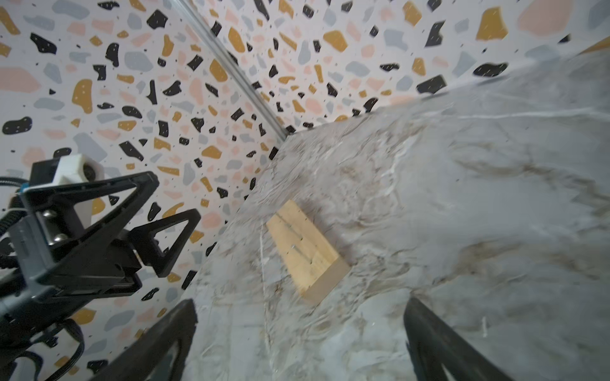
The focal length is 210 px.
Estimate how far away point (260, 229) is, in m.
0.553
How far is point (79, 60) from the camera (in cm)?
50.6
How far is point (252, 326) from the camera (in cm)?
37.7
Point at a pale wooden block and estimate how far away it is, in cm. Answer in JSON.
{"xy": [307, 251], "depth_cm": 35.3}
